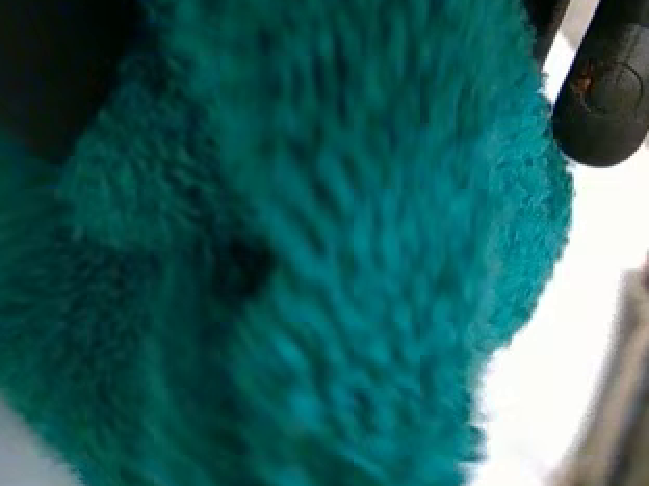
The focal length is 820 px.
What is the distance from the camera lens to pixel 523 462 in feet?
0.700

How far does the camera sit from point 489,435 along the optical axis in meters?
0.209

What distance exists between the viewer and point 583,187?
37.8 centimetres

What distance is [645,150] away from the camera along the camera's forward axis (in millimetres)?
545
